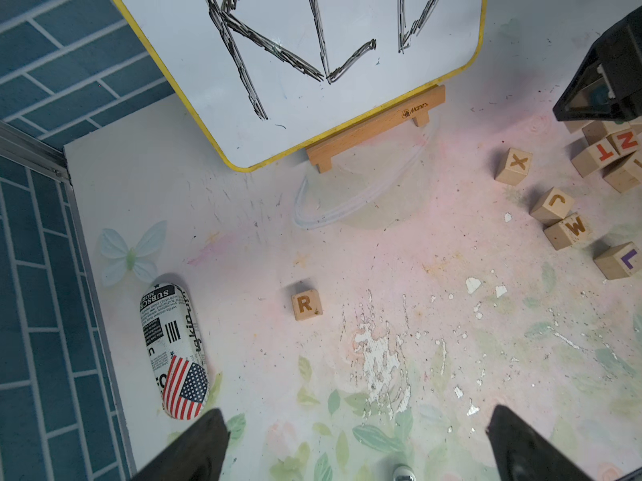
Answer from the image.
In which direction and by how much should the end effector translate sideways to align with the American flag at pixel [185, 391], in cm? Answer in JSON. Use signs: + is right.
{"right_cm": -20.4}
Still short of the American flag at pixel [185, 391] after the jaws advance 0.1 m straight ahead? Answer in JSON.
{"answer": true}
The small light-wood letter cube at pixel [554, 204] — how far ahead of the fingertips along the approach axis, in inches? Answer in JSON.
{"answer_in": 10.2}
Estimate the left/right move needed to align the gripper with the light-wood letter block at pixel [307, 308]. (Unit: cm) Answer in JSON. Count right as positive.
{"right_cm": -6.0}
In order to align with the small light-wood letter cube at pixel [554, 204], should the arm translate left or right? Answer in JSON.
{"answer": "right"}
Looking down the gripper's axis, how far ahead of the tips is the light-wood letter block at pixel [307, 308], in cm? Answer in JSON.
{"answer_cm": 20.6}
